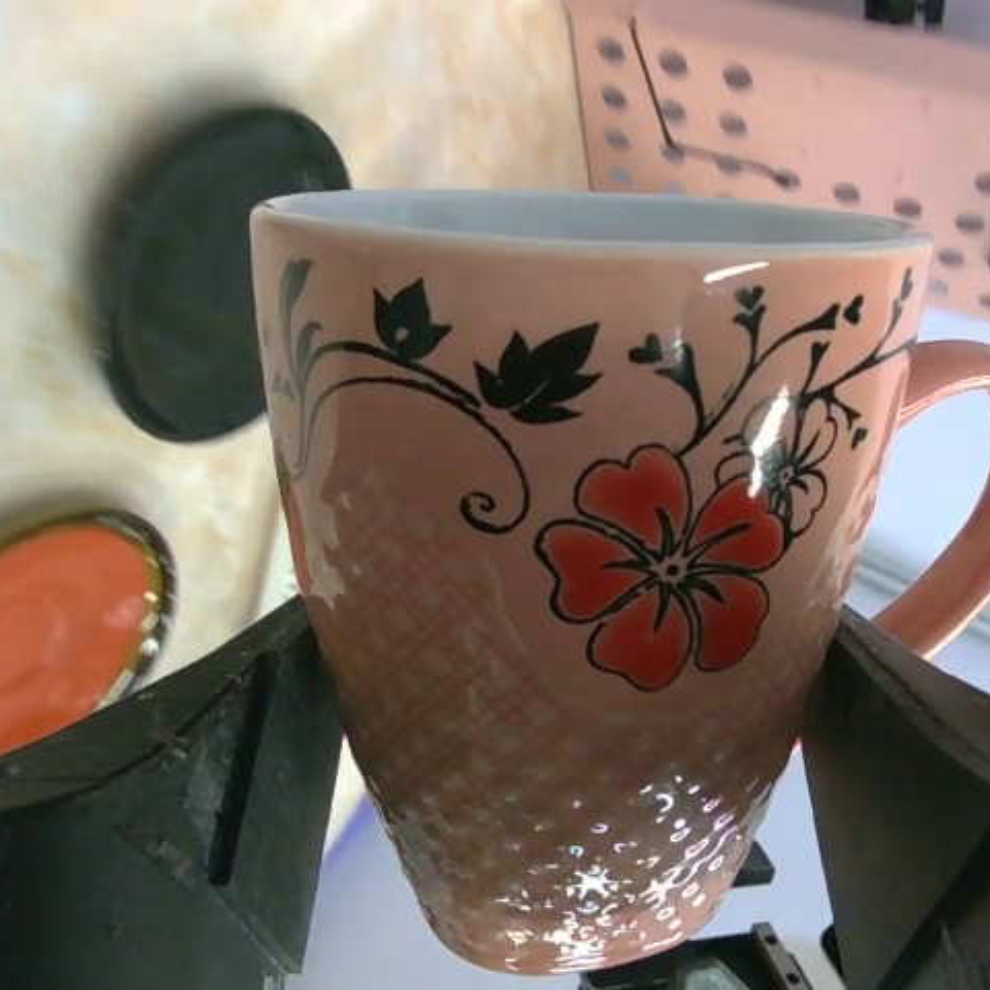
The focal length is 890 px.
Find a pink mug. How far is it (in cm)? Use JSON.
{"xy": [601, 382], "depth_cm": 7.7}
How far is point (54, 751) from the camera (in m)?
0.080
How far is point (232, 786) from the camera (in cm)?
9.2
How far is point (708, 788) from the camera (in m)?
0.104
